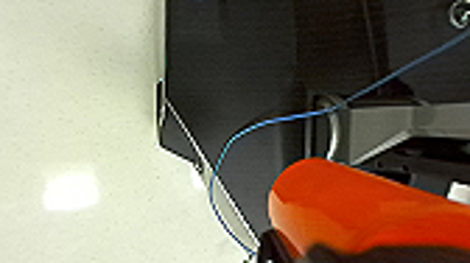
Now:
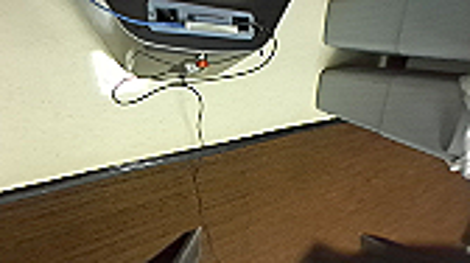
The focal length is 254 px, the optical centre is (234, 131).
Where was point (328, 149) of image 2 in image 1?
out of view
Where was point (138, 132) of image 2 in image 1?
out of view
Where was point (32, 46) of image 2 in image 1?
[169, 224]
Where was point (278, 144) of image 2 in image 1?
out of view
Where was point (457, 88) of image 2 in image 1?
out of view
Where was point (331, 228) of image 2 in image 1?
out of view
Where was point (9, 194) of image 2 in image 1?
out of view
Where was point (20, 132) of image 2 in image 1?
out of view
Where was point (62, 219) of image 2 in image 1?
out of view
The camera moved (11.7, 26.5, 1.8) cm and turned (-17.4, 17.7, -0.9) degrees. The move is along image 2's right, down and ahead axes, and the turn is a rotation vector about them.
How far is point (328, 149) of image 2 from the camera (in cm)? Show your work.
In image 1: out of view, so can't triangulate
Depth ≈ 139.1 cm
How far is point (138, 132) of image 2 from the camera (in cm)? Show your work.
In image 1: out of view, so can't triangulate
Depth ≈ 84.9 cm
